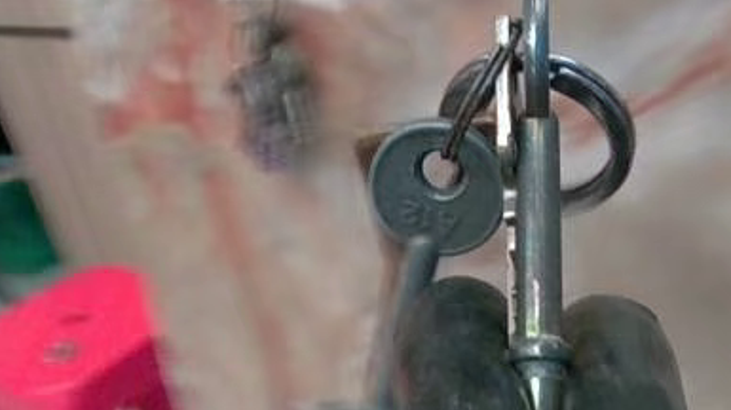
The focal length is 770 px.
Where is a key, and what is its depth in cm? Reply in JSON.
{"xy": [458, 213], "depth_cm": 11.1}
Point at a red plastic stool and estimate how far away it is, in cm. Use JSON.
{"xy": [61, 365], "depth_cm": 87.3}
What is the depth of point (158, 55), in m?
0.466
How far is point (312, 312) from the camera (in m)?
0.488
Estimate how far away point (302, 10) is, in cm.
38.6
